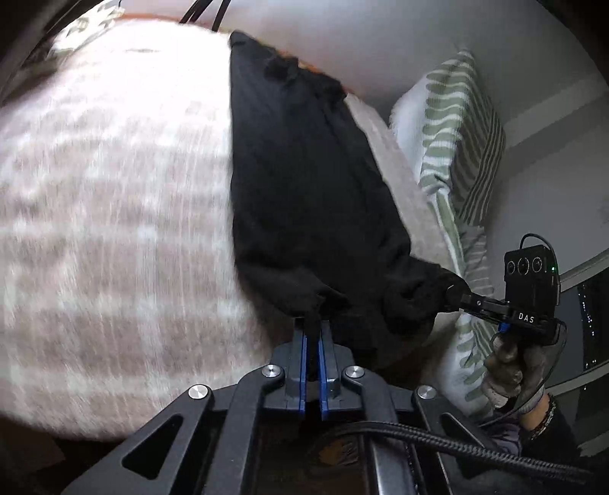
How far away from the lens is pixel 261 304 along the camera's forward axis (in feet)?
0.466

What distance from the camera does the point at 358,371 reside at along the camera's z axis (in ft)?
0.260

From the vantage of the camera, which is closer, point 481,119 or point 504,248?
point 481,119

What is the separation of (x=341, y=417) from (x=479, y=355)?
792mm

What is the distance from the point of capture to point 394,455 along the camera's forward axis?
0.043 meters

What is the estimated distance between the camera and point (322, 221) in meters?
0.194

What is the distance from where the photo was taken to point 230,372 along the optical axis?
0.115 meters

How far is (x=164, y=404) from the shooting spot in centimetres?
8.6

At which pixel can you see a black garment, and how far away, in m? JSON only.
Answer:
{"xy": [304, 182], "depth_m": 0.197}

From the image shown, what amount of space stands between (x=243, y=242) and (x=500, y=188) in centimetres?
132.6

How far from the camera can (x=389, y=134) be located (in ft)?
1.606

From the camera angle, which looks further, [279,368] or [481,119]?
[481,119]

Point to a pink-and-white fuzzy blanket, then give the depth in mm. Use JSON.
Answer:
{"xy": [113, 228], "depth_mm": 98}

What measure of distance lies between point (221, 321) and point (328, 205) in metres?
0.138

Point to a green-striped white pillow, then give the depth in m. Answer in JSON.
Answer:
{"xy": [452, 152], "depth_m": 0.444}

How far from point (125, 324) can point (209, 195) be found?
99 millimetres

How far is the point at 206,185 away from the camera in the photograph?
14.7cm

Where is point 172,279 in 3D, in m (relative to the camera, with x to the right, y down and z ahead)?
(-0.075, 0.009, 0.114)

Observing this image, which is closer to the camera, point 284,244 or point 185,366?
point 185,366

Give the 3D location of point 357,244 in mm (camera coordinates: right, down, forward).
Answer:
(45, -17, 210)
